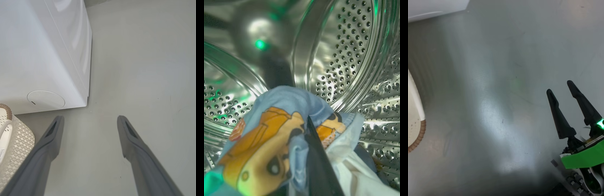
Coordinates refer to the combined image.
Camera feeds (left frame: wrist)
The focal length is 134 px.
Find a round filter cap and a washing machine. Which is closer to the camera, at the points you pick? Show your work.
Round filter cap: pixel (46, 99), depth: about 37.7 cm
Washing machine: pixel (21, 54), depth: about 24.3 cm
Comparison: 24.3 < 37.7
Closer: washing machine
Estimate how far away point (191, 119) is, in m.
0.312
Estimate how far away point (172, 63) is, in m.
0.408
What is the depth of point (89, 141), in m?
0.360
